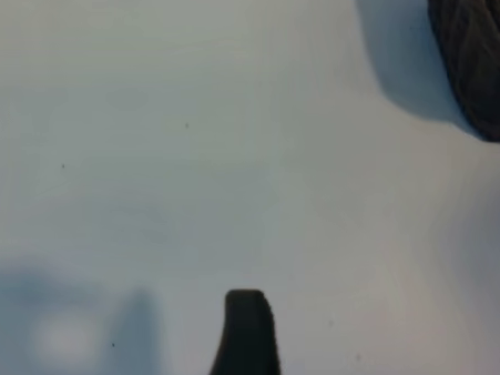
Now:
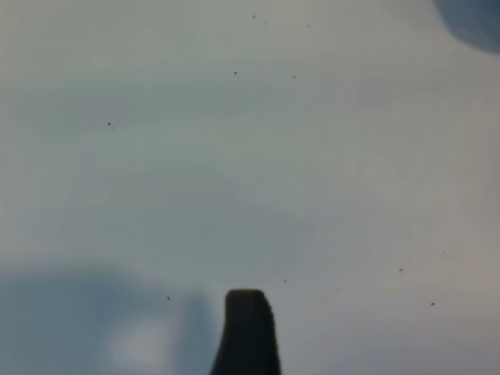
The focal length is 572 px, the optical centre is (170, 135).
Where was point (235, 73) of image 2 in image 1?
[190, 124]
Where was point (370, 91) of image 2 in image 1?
[313, 147]
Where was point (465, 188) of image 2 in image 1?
[392, 243]
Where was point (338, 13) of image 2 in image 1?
[288, 71]
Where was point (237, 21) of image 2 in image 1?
[195, 73]
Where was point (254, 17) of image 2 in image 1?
[210, 70]
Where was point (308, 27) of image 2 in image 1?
[260, 82]
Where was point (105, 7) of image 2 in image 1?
[70, 52]
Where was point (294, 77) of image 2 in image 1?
[245, 130]
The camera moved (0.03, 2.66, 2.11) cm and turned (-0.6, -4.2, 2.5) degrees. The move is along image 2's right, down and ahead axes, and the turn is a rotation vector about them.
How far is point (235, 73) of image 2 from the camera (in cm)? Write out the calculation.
Same point in image 1: (190, 124)
Lens distortion: small
Corrected for the turn = (190, 124) rotated by (0.6, 4.2, -2.5) degrees = (232, 116)
Disparity in y = 116 - 73 = 43 px
Pixels from centre = 116 - 135 = -19 px
Depth = (focal length * move down - pixels from centre * move ahead) / disparity = (572 * 2.66 - (-19) * 2.11) / 43 = (1521.52 - (-40.09)) / 43 = 1561.61 / 43 = 36.3 cm
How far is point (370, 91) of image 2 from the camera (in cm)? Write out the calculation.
Same point in image 1: (313, 147)
Lens distortion: small
Corrected for the turn = (313, 147) rotated by (0.6, 4.2, -2.5) degrees = (359, 134)
Disparity in y = 134 - 91 = 43 px
Pixels from centre = 134 - 135 = -1 px
Depth = (focal length * move down - pixels from centre * move ahead) / disparity = (572 * 2.66 - (-1) * 2.11) / 43 = (1521.52 - (-2.11)) / 43 = 1523.63 / 43 = 35.4 cm
